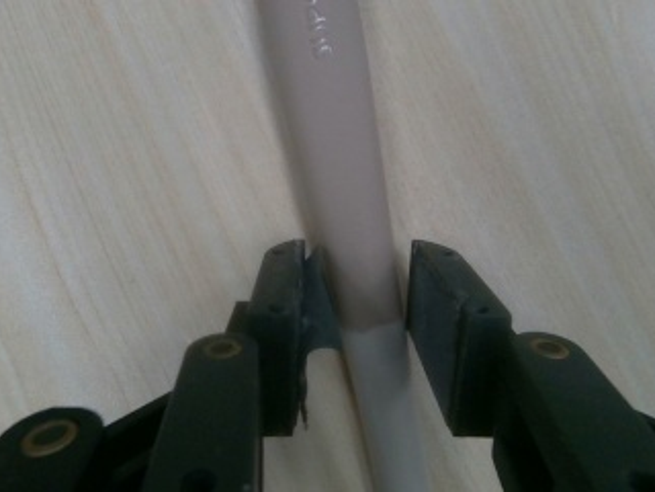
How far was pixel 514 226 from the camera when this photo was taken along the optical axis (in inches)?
4.81

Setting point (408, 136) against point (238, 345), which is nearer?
point (238, 345)

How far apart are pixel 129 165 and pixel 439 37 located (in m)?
0.092

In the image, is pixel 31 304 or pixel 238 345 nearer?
pixel 238 345

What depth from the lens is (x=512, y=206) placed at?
0.402 ft

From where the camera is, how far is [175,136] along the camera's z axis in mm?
119

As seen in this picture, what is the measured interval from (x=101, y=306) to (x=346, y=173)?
2.87 inches

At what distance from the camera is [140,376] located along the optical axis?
11.5 cm

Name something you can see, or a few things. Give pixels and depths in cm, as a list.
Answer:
- pale utensil handle (334, 154): 11.2 cm

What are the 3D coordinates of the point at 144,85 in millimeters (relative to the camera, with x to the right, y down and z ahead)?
(-50, -44, 119)

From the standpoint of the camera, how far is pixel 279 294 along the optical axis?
76 millimetres

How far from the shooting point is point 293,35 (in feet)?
0.359

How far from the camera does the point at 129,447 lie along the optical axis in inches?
2.41

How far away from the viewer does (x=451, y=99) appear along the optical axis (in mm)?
123

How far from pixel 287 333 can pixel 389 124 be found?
0.073 m

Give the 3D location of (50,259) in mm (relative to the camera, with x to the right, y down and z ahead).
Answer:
(-73, 4, 115)

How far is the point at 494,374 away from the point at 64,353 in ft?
0.344
